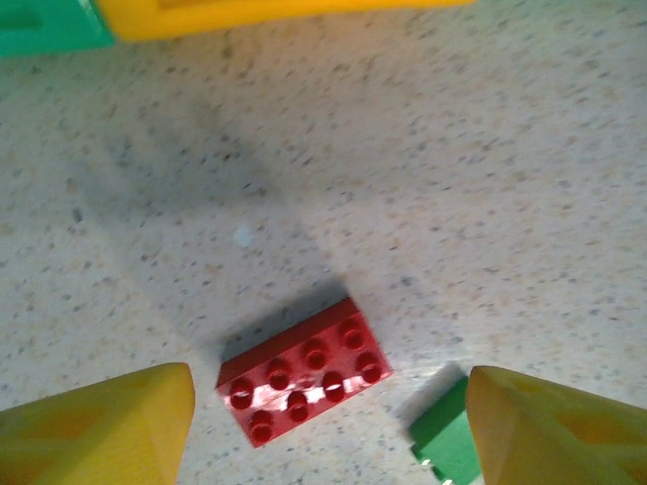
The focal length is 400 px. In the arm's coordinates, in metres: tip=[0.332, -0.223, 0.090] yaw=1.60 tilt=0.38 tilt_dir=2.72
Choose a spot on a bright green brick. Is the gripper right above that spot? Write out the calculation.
Bright green brick: at (441, 433)
Where the gripper would land: (298, 299)
Error right in the image ≈ 0.060 m
Error up in the image ≈ -0.060 m
Image right, in the arm's axes = (cos(yaw), sin(yaw)) = (cos(1.60), sin(1.60)) = (-0.029, 1.000)
Image up, in the arm's axes = (-sin(yaw), cos(yaw)) = (-1.000, -0.029)
Move = error right × image right + error up × image up = 0.060 × (-0.029, 1.000) + (-0.060) × (-1.000, -0.029) = (0.058, 0.062) m
New position = tip + move = (0.332, -0.223) + (0.058, 0.062) = (0.390, -0.161) m
Distance to move = √(0.058² + 0.062²) = 0.085 m
Lined up (within 0.02 m)? 0.085 ≥ 0.02, so no
